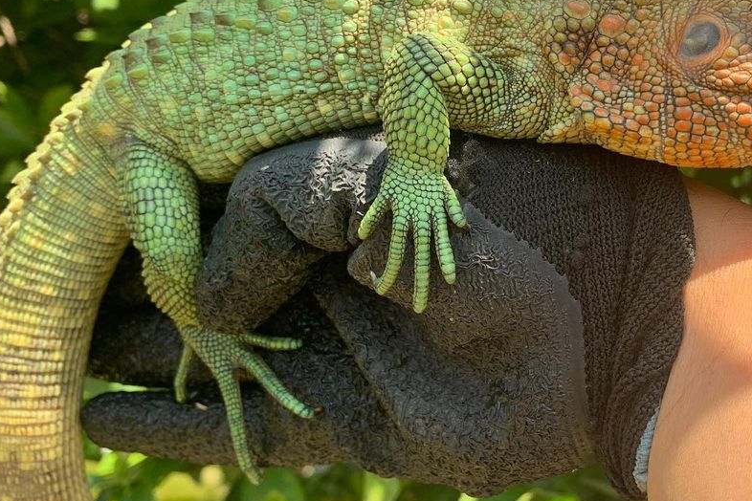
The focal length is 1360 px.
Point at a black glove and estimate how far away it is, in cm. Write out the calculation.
Position in the image: (437, 369)
Edge pixels: (95, 357), (681, 286)
Size in pixels = √((681 - 95)² + (357 - 286)²) = 590 px
Actual size ≈ 18.0 cm
Distance = focal length × actual size / size in pixels = 1360 × 18.0 / 590 = 41.5 cm
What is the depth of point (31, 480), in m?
0.472
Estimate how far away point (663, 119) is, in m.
0.414
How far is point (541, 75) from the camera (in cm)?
42.2
